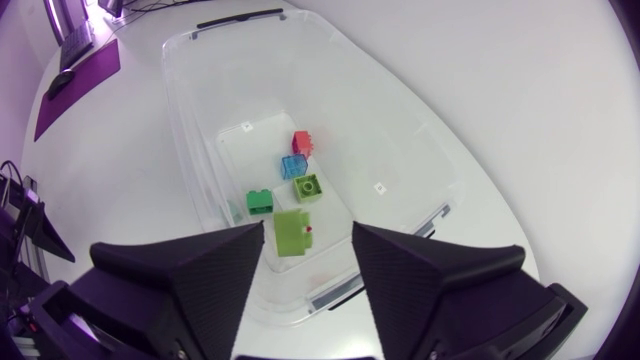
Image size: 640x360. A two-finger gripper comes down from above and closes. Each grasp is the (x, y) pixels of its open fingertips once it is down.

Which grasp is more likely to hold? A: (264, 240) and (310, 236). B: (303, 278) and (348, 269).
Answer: A

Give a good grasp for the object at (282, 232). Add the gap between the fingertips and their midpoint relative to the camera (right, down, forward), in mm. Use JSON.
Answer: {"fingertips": [[263, 239], [309, 234]], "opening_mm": 39, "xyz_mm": [-20, 58, 185]}

